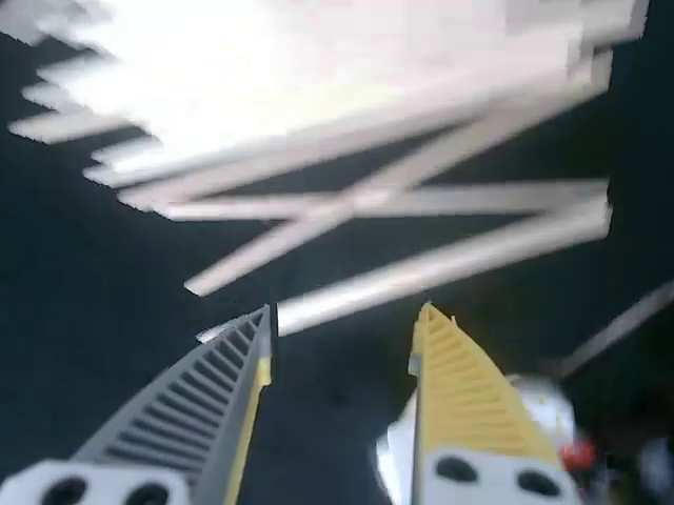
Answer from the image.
Q: quick q: the spot at pixel (222, 349) under 8 centimetres from the cam? Return a boolean.
A: False
Q: What's the depth of the spot at pixel (549, 216) in this frame?
A: About 21.9 centimetres.
Q: Give the range difference of the spot at pixel (262, 67) relative to the spot at pixel (200, 397).
A: About 10.4 centimetres.
Q: How much distance separates the camera from the spot at pixel (143, 330)?
A: About 24.2 centimetres.
Q: Need depth of the spot at pixel (368, 256) from the camera.
A: About 22.8 centimetres.
Q: What's the spatial distance between the spot at pixel (368, 256) and the spot at pixel (262, 67)?
A: About 9.6 centimetres.
Q: Where along the depth axis is the spot at pixel (185, 302), counting from the camera?
A: About 23.7 centimetres.
